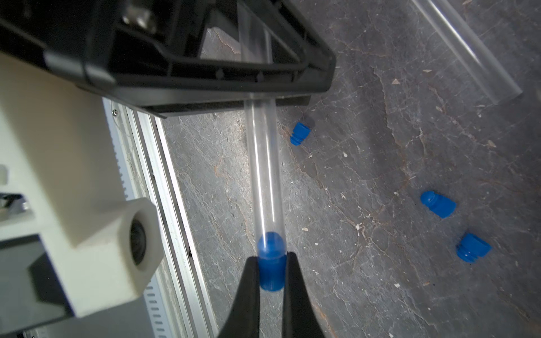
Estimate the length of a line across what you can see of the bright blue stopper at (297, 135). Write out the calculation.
Physical size ≈ 2.1 cm
Edge pixels: (293, 144), (304, 125)
Apparent size = √((304 - 293)² + (144 - 125)²) = 22 px
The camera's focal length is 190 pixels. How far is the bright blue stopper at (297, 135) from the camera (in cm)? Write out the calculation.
Depth = focal length × physical size / apparent size = 190 × 2.1 / 22 = 18.1 cm
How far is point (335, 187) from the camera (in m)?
0.20
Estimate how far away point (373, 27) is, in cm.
17.7
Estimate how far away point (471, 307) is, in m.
0.17
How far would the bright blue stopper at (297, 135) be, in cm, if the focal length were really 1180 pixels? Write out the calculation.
Depth = focal length × physical size / apparent size = 1180 × 2.1 / 22 = 112.6 cm
